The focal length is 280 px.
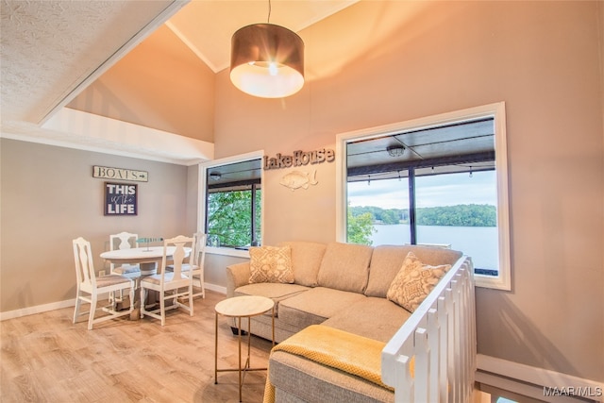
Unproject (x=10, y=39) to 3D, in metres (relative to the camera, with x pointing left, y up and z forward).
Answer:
(1.78, 0.99, 1.70)

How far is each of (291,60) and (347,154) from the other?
1.59 meters

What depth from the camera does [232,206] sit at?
527cm

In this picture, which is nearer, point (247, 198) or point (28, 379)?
point (28, 379)

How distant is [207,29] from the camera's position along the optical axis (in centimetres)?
445

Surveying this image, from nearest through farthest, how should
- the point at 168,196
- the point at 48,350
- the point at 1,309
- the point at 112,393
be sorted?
1. the point at 112,393
2. the point at 48,350
3. the point at 1,309
4. the point at 168,196

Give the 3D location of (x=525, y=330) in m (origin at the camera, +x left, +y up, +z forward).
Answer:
(-1.86, -1.08, 2.32)

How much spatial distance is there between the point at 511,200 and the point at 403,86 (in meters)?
1.57

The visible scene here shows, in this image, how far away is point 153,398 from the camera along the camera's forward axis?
6.59ft

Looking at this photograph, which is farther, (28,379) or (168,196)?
(168,196)

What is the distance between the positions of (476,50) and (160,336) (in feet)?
14.2

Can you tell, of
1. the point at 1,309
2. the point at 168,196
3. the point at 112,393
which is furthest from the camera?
the point at 168,196

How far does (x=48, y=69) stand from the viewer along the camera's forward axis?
2.08m

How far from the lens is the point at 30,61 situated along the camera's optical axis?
196 cm

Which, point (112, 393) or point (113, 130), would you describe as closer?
point (112, 393)

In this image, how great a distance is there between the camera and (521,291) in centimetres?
234

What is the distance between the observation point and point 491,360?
242 cm

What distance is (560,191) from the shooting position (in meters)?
2.22

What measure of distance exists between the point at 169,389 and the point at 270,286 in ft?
4.16

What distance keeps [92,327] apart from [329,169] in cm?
334

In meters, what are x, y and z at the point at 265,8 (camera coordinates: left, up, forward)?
(0.50, 2.68, 3.84)

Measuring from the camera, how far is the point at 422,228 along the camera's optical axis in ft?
13.7

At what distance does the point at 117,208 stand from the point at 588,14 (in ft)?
19.5
